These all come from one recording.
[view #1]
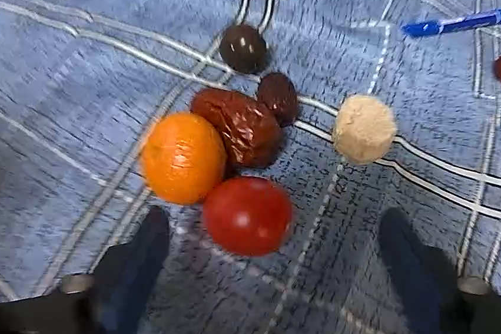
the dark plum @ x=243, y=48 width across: 2.5 centimetres
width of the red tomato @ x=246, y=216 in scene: 3.2 centimetres
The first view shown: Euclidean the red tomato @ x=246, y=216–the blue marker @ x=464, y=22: 20.0 centimetres
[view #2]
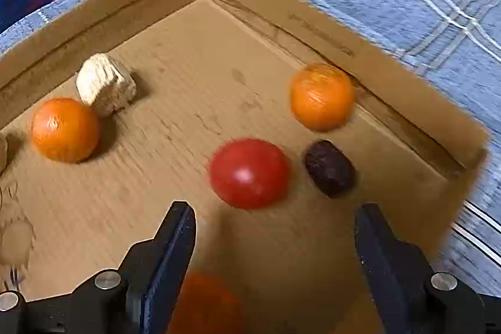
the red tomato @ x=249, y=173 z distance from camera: 13.7 centimetres
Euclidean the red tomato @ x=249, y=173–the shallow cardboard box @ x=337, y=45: 8.0 centimetres
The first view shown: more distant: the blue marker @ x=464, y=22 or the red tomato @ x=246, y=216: the blue marker
